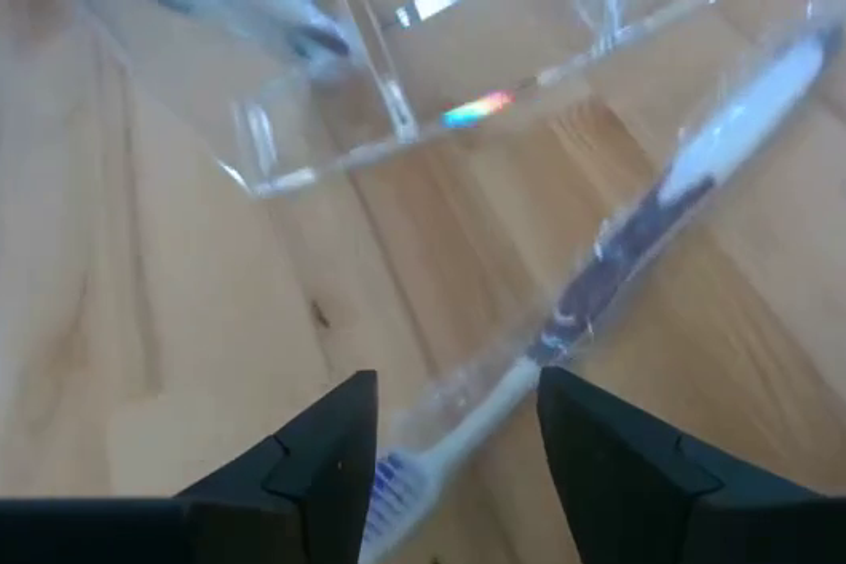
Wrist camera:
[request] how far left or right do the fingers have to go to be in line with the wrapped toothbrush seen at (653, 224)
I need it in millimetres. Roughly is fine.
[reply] Right by 51 mm
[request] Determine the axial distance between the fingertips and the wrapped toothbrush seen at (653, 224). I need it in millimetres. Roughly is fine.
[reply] Approx. 35 mm
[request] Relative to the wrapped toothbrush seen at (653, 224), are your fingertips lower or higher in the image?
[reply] Lower
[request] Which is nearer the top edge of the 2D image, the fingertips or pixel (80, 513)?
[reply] The fingertips
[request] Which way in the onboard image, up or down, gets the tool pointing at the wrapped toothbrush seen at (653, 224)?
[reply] Up
